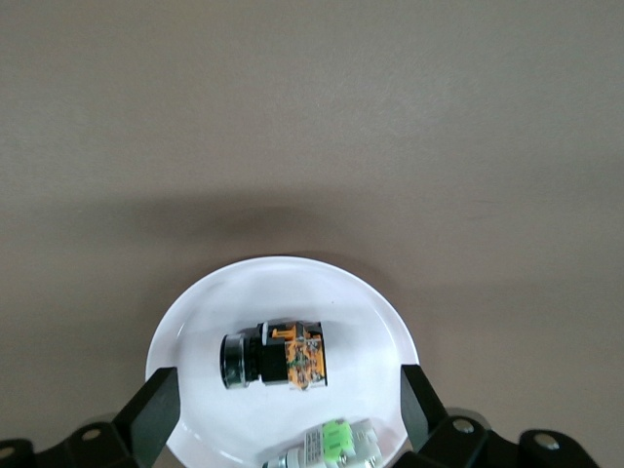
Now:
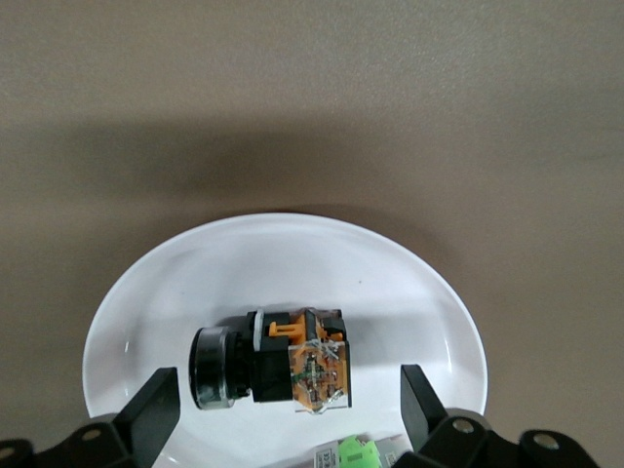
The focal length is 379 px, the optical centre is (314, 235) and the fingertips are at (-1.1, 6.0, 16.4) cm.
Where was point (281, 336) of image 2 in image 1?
[279, 337]
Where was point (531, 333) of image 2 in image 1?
[450, 337]
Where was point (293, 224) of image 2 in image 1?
[288, 264]
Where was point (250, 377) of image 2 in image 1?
[260, 364]
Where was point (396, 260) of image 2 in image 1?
[356, 288]
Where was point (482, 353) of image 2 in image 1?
[413, 347]
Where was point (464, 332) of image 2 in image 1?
[402, 335]
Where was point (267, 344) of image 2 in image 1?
[271, 341]
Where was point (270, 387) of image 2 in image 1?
[273, 371]
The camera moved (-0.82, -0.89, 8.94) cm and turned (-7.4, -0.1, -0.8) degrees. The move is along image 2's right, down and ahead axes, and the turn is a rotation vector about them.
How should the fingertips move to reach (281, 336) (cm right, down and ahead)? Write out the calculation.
Same point in image 1: (279, 337)
Lens distortion: small
Corrected for the turn = (279, 337) rotated by (7.4, 0.1, 0.8) degrees = (280, 286)
Parallax in y = 286 − 336 = -50 px
Pixels from centre = 286 − 235 = 51 px
Depth = (focal length × move down − pixels from centre × move ahead) ÷ parallax = (379 × (-0.89) − 51 × 8.94) ÷ (-50) = (-337.31 − 455.94) ÷ (-50) = -793.25 ÷ (-50) = 15.9 cm
Right of the camera = (x − centre x) × depth ÷ focal length = (281 − 314) × 15.9 ÷ 379 = -1.4 cm
Down from the camera = (y − centre y) × depth ÷ focal length = (336 − 235) × 15.9 ÷ 379 = 4.2 cm
From the fingertips = (right, down, depth) − fingertips = (-1.4, 4.2, 15.9) − (-1.1, 6.0, 16.4) = (-0.3, -1.8, -0.5) cm
Between the fingers? maybe
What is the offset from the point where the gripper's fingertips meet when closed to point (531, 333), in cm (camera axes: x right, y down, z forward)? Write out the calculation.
Same point in image 1: (450, 337)
Lens distortion: small
Corrected for the turn = (450, 337) rotated by (7.4, 0.1, 0.8) degrees = (446, 288)
Parallax in x = 446 − 531 = -85 px
Pixels from centre = 446 − 314 = 132 px
Depth = (focal length × move right − pixels from centre × move ahead) ÷ parallax = (379 × (-0.82) − 132 × 8.94) ÷ (-85) = (-310.78 − 1180.08) ÷ (-85) = -1490.86 ÷ (-85) = 17.5 cm
Right of the camera ≈ 10.2 cm
Down from the camera ≈ 4.6 cm
From the fingertips = (right, down, depth) − fingertips = (10.2, 4.6, 17.5) − (-1.1, 6.0, 16.4) = (11.3, -1.4, 1.1) cm
Between the fingers? no
